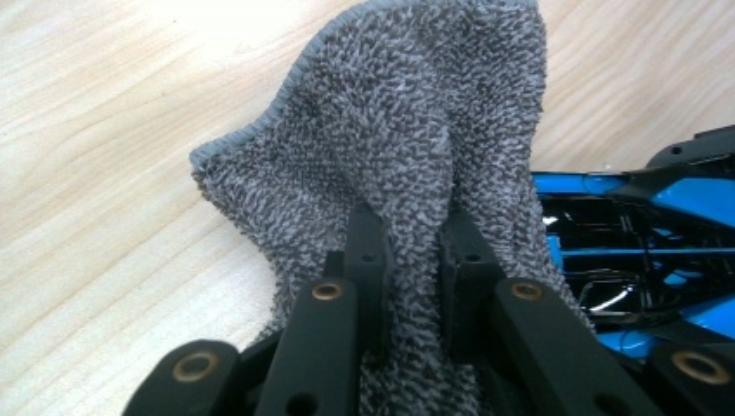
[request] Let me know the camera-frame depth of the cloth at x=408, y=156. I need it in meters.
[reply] 0.086 m
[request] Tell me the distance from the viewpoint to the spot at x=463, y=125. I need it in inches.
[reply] 3.8 in
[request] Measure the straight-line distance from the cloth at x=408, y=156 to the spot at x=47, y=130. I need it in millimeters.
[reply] 150 mm
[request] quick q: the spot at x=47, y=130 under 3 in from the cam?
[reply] No
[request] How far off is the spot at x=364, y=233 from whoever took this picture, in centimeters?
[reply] 8.3 cm
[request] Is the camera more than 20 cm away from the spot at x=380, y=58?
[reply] No
